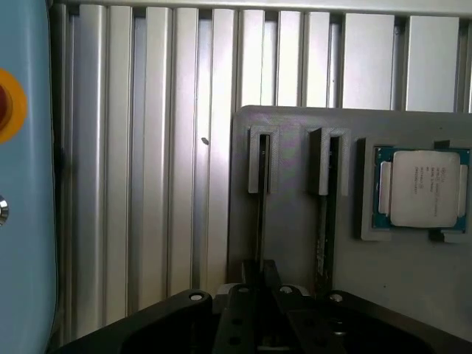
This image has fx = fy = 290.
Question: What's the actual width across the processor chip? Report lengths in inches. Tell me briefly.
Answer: The estimated width of the processor chip is 2.0 in.

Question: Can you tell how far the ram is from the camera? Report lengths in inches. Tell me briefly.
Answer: From the viewpoint of this photo, the ram is 6.6 in away.

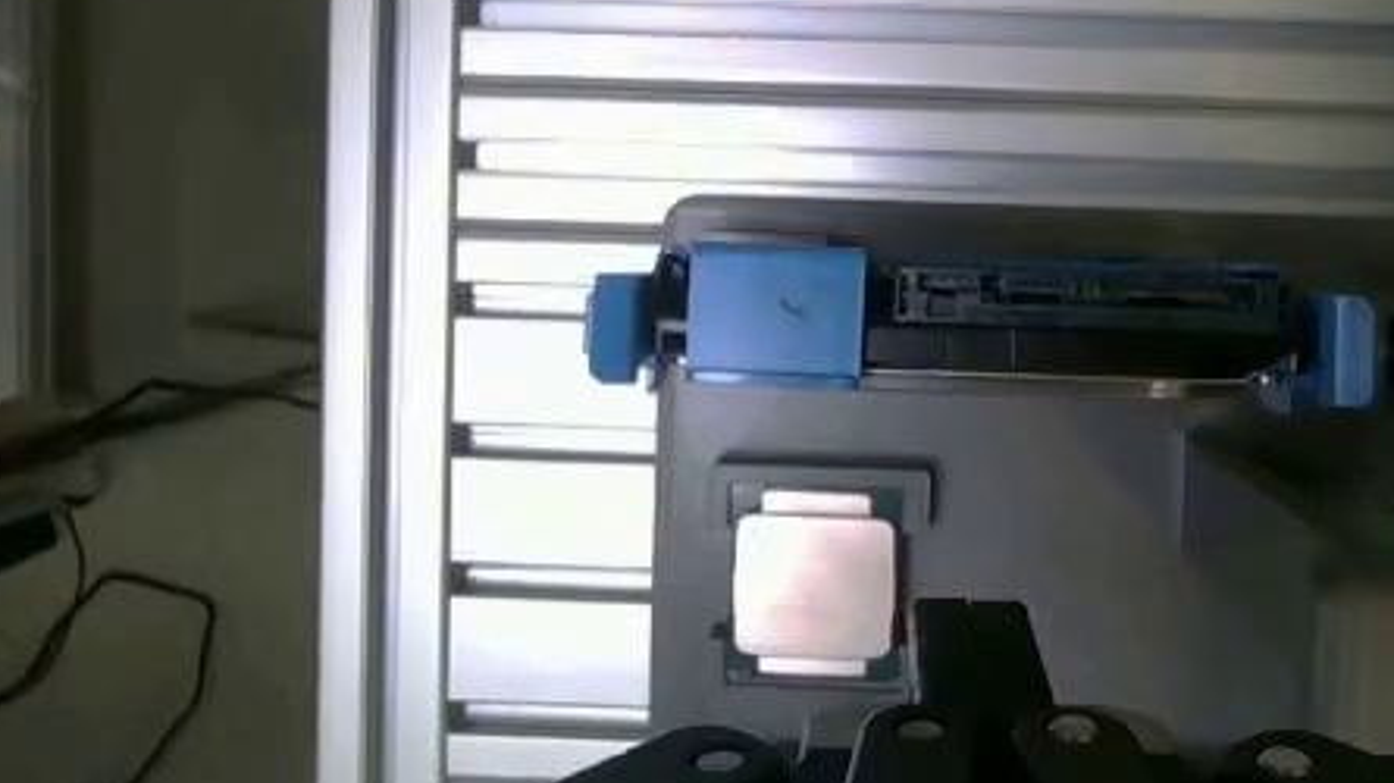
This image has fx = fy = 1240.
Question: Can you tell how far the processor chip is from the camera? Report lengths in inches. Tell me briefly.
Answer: From the viewpoint of this photo, the processor chip is 12.7 in away.

